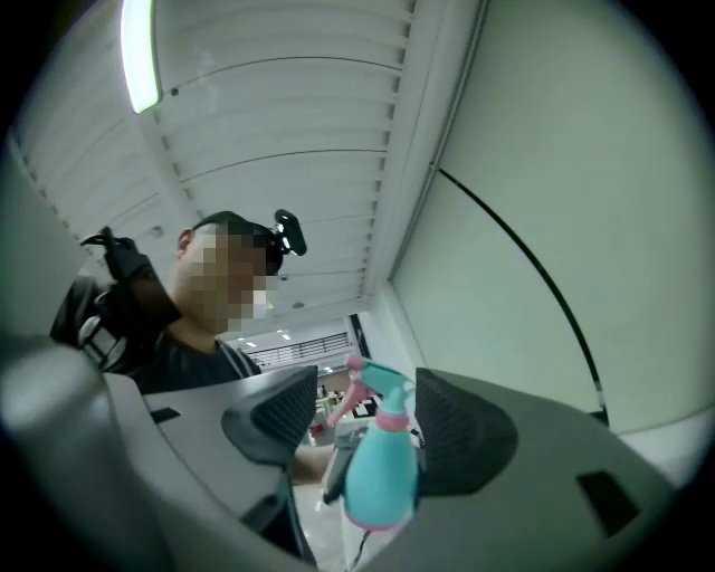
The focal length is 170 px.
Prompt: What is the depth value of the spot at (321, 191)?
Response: 1.53 metres

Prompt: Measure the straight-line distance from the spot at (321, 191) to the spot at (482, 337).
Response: 1.97 metres

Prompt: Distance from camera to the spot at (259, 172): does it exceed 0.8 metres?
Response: Yes

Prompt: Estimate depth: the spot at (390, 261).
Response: 2.35 metres

